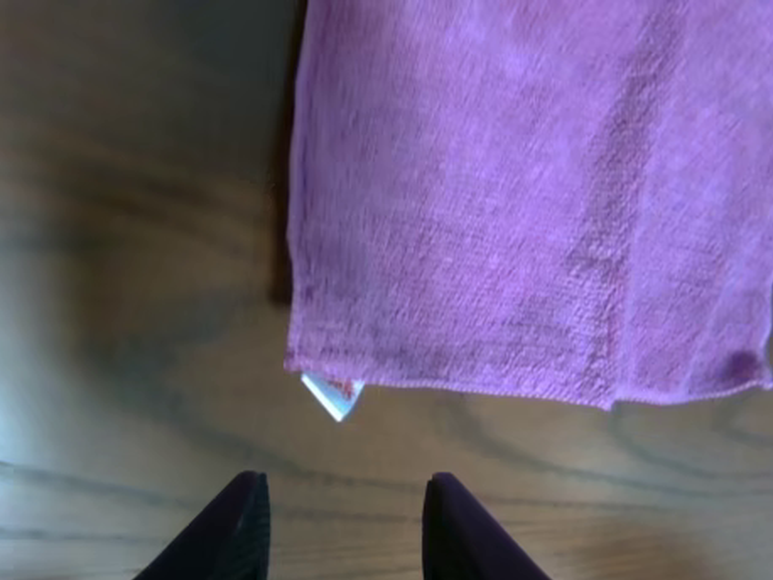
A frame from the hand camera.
[request] which way do i move the gripper sideways to get away from the purple cloth at 561,152?
(a) right (b) left
[reply] (b)
[request] Horizontal position check: is the purple cloth at 561,152 right or left of the white tag at 335,393 in the image?
(a) left (b) right
[reply] (b)
[request] If the gripper has to reach the purple cloth at 561,152, which way should it move vertically in the image, up or down?
(a) up (b) down
[reply] (a)
[request] Compared with the white tag at 335,393, is the purple cloth at 561,152 down or up in the picture?
(a) up (b) down
[reply] (a)
[request] Does moving the gripper forward 14 cm result in the fingertips stopping short of the white tag at 335,393?
(a) No (b) Yes
[reply] (a)
